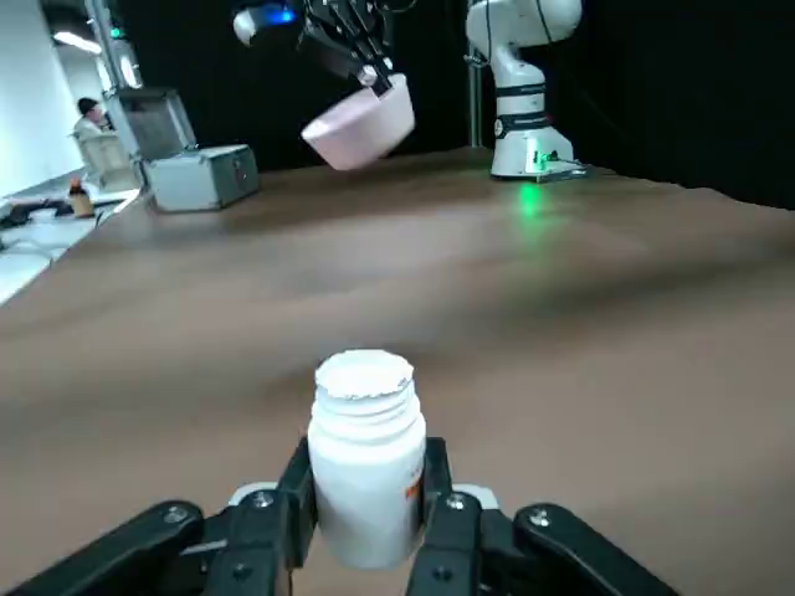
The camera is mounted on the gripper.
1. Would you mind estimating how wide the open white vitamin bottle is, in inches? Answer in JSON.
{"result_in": 1.2}
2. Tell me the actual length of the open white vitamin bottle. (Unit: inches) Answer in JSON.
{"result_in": 2.4}
